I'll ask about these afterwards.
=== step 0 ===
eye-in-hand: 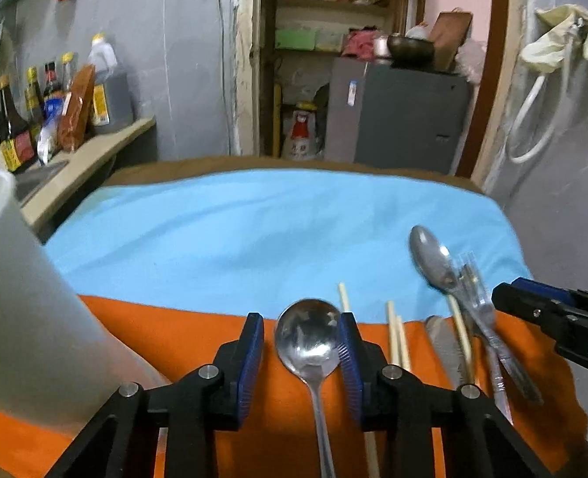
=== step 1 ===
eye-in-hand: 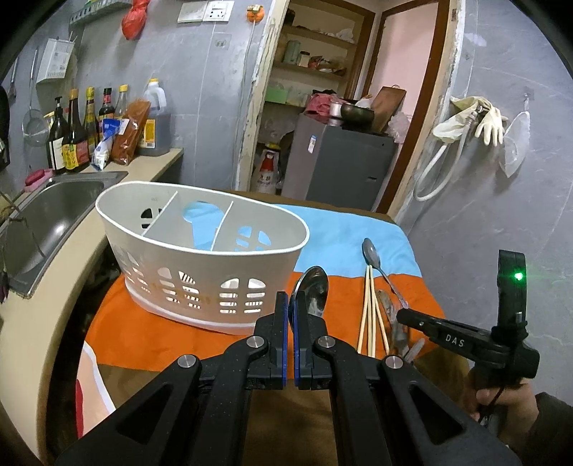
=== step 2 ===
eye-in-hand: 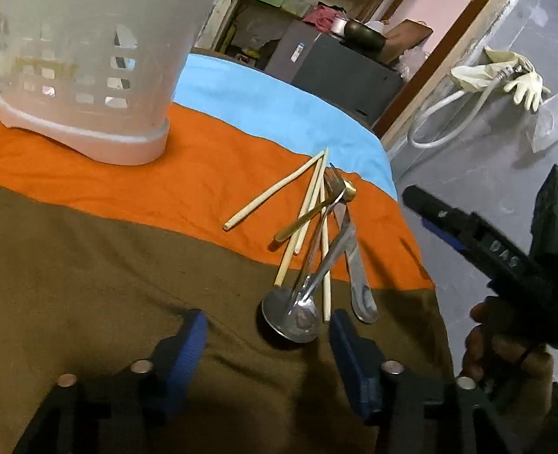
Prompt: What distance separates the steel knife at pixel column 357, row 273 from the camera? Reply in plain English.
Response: The depth is 19.9 cm.

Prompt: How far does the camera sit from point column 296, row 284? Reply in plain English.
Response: Point column 296, row 284 sits about 15.7 cm away.

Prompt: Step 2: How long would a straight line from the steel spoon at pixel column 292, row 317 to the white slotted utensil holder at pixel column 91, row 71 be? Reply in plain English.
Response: It's about 18.2 cm.

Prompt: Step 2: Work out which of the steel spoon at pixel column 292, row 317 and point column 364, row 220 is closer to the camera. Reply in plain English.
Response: Going with the steel spoon at pixel column 292, row 317.

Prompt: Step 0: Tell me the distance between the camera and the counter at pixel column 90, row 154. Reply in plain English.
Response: The counter at pixel column 90, row 154 sits about 39.3 cm away.

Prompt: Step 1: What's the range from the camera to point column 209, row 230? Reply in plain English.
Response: About 32.2 cm from the camera.

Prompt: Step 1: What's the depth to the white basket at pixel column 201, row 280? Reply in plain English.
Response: The white basket at pixel column 201, row 280 sits about 15.4 cm away.

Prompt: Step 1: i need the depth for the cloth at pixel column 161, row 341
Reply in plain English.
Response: About 18.6 cm from the camera.

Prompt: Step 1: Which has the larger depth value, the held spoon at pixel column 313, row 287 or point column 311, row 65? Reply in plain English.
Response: Point column 311, row 65, it's more distant.

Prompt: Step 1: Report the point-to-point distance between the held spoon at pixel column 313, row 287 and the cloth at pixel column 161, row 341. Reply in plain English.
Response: 17.4 cm

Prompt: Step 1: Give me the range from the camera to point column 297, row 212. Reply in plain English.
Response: Its depth is about 39.8 cm.

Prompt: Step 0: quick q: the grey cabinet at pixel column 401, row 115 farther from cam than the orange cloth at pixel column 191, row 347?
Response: Yes

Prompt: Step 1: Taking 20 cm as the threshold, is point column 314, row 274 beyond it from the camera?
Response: No

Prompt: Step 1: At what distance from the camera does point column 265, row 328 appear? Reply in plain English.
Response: 9.4 cm, roughly.

